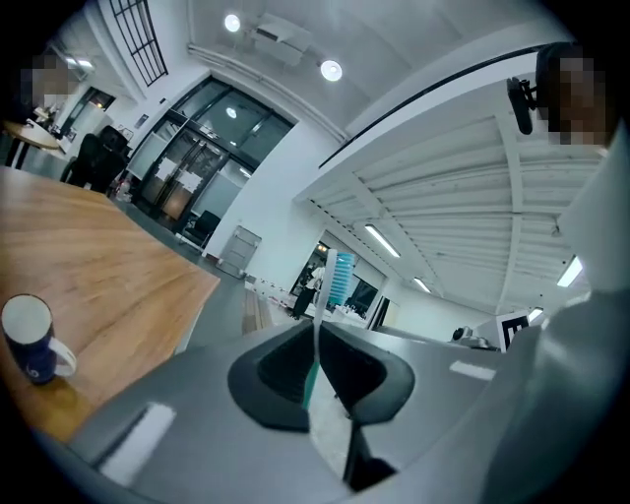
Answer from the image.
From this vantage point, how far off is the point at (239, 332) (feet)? 5.0 feet
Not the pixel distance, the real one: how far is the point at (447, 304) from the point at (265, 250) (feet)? 19.5 feet
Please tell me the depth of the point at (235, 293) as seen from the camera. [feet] 8.2 feet
